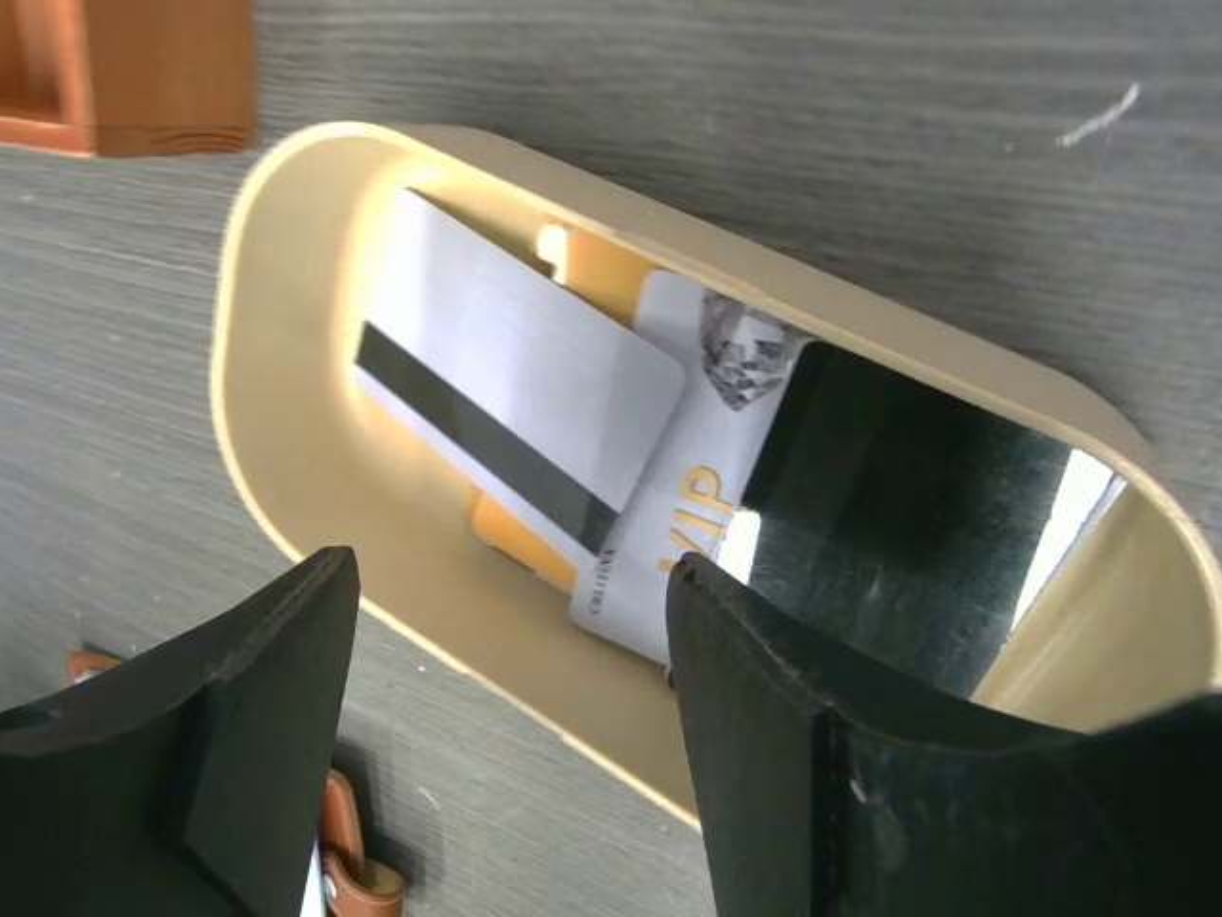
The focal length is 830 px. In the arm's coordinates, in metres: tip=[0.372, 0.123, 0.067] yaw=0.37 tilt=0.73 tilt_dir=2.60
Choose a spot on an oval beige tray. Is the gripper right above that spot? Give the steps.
Oval beige tray: pixel (296, 211)
Going straight down, the gripper lands at: (593, 503)
Error right in the image ≈ -0.063 m
Error up in the image ≈ 0.061 m
Image right, in the arm's axes = (cos(yaw), sin(yaw)) = (cos(0.37), sin(0.37)) = (0.932, 0.362)
Image up, in the arm's axes = (-sin(yaw), cos(yaw)) = (-0.362, 0.932)
Move = error right × image right + error up × image up = -0.063 × (0.932, 0.362) + 0.061 × (-0.362, 0.932) = (-0.081, 0.034) m
Target = tip + move = (0.372, 0.123) + (-0.081, 0.034) = (0.291, 0.157) m
Length of the move = √((-0.081)² + 0.034²) = 0.088 m
Lined up (within 0.02 m)? 0.088 ≥ 0.02, so no
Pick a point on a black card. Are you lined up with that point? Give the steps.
Black card: pixel (888, 516)
Going straight down, the gripper lands at: (593, 503)
Error right in the image ≈ 0.060 m
Error up in the image ≈ 0.007 m
Image right, in the arm's axes = (cos(yaw), sin(yaw)) = (cos(0.37), sin(0.37)) = (0.932, 0.362)
Image up, in the arm's axes = (-sin(yaw), cos(yaw)) = (-0.362, 0.932)
Move = error right × image right + error up × image up = 0.060 × (0.932, 0.362) + 0.007 × (-0.362, 0.932) = (0.053, 0.028) m
Target = tip + move = (0.372, 0.123) + (0.053, 0.028) = (0.425, 0.151) m
Length of the move = √(0.053² + 0.028²) = 0.060 m
Lined up (within 0.02 m)? 0.060 ≥ 0.02, so no
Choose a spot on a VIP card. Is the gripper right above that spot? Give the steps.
VIP card: pixel (688, 526)
Going straight down, the gripper lands at: (593, 503)
Error right in the image ≈ 0.021 m
Error up in the image ≈ -0.002 m
Image right, in the arm's axes = (cos(yaw), sin(yaw)) = (cos(0.37), sin(0.37)) = (0.932, 0.362)
Image up, in the arm's axes = (-sin(yaw), cos(yaw)) = (-0.362, 0.932)
Move = error right × image right + error up × image up = 0.021 × (0.932, 0.362) + (-0.002) × (-0.362, 0.932) = (0.020, 0.006) m
Target = tip + move = (0.372, 0.123) + (0.020, 0.006) = (0.392, 0.129) m
Length of the move = √(0.020² + 0.006²) = 0.021 m
Lined up (within 0.02 m)? 0.021 ≥ 0.02, so no
